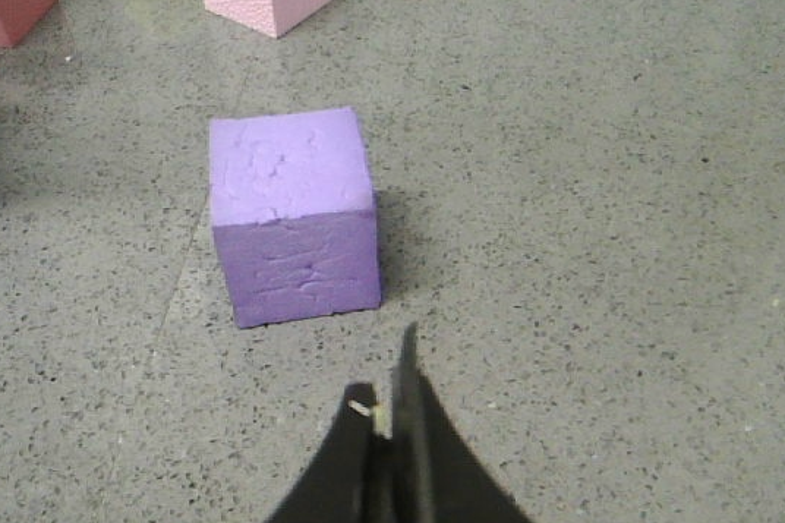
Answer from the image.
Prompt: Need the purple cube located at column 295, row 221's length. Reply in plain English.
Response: 0.080 meters, roughly.

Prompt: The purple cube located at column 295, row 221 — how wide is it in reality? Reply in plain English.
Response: Approximately 0.056 meters.

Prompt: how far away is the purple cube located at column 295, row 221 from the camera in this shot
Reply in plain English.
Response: 0.253 meters.

